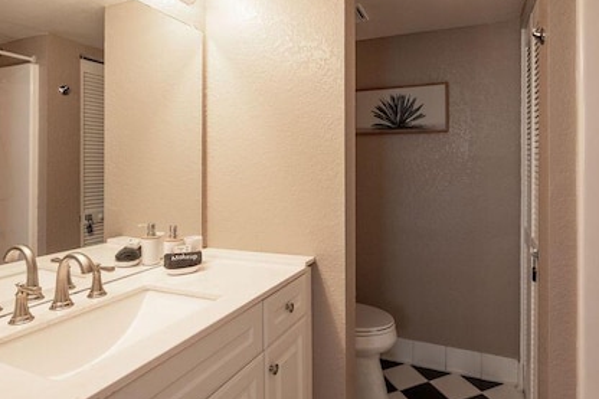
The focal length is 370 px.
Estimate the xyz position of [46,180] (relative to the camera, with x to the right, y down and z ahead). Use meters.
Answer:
(-0.78, -0.07, 1.22)

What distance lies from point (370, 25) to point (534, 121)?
1.16 meters

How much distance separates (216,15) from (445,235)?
6.03 ft

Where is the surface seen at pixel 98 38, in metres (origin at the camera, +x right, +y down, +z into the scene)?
(-0.71, -0.58, 1.32)

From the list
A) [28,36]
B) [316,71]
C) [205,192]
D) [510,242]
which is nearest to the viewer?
[28,36]

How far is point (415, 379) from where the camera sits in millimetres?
2323

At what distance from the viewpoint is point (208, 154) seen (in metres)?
1.76

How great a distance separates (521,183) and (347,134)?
1.25m

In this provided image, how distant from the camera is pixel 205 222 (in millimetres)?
1794

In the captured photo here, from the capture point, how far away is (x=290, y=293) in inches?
55.5

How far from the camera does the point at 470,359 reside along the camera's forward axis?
7.59ft

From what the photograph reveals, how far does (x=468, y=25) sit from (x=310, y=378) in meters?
2.12

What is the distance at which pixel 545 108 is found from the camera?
1.29 metres

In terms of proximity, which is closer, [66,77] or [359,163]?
[66,77]

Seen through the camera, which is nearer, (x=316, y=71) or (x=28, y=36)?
(x=28, y=36)

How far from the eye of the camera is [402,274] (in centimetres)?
247

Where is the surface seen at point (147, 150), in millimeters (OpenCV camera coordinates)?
(-628, -217, 1598)

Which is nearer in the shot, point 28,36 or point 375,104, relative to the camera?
point 28,36

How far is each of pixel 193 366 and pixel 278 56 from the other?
1194 millimetres

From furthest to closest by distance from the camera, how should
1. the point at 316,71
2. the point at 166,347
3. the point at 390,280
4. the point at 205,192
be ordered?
the point at 390,280, the point at 205,192, the point at 316,71, the point at 166,347

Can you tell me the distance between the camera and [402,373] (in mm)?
2394

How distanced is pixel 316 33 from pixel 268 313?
3.61 feet

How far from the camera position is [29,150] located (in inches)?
46.0
